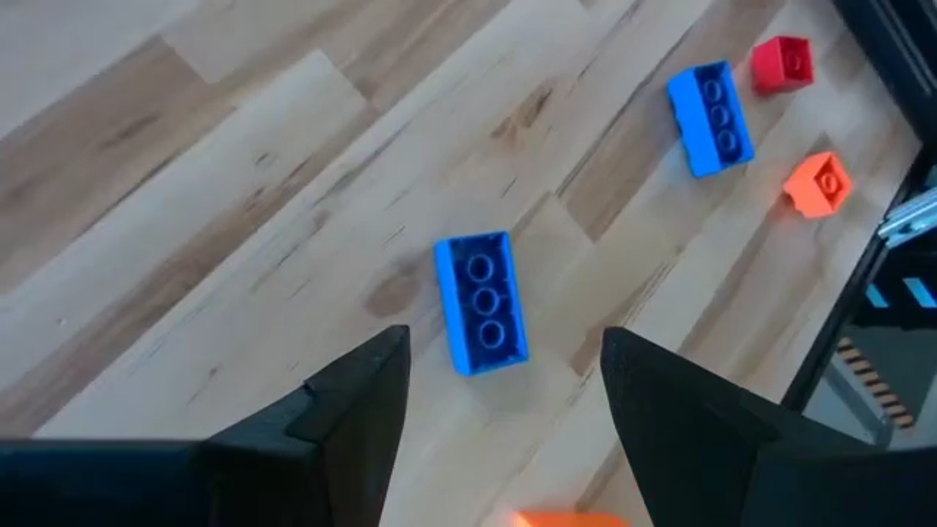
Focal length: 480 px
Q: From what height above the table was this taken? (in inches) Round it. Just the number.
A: 9
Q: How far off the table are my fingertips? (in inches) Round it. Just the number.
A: 5
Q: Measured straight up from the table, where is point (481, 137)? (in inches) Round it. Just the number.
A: 0
